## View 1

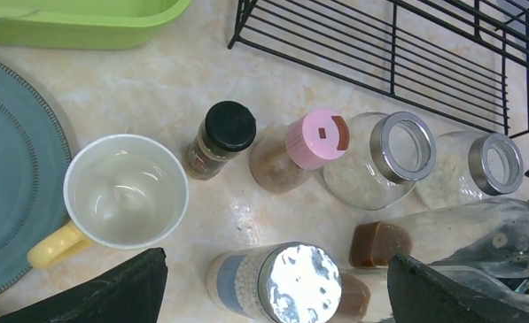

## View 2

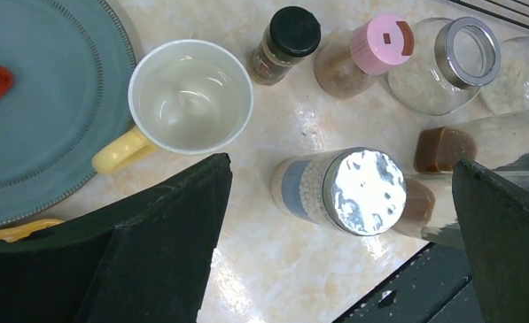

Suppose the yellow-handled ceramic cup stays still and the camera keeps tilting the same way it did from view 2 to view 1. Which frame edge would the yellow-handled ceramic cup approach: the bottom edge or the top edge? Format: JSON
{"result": "the bottom edge"}
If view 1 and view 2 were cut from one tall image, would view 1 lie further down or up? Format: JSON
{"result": "up"}
